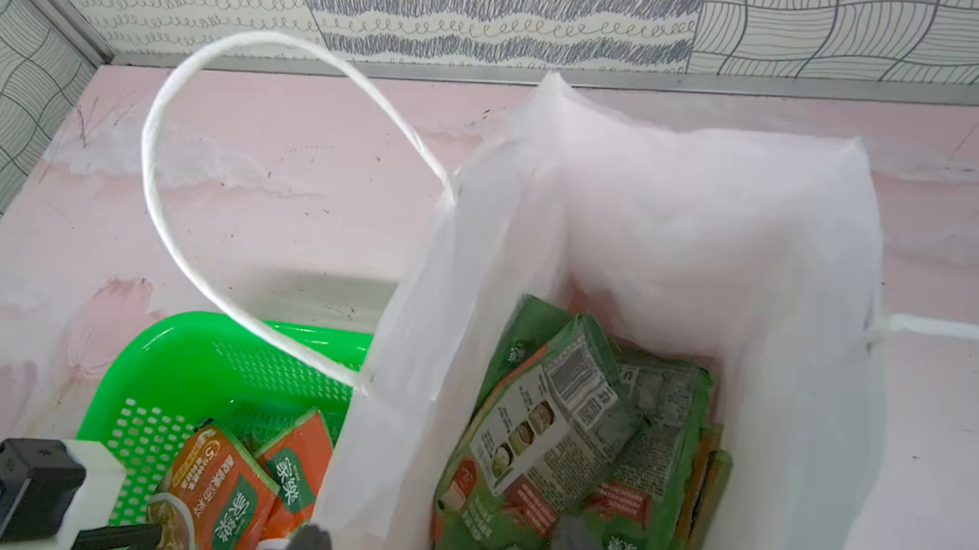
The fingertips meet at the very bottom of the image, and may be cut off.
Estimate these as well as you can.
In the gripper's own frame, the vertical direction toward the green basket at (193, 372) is down.
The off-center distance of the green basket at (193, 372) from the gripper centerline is 20.0 centimetres to the left.
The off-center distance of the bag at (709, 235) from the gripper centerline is 11.9 centimetres to the right.
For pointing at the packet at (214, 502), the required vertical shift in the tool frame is down.
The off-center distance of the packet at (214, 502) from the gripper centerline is 15.7 centimetres to the left.
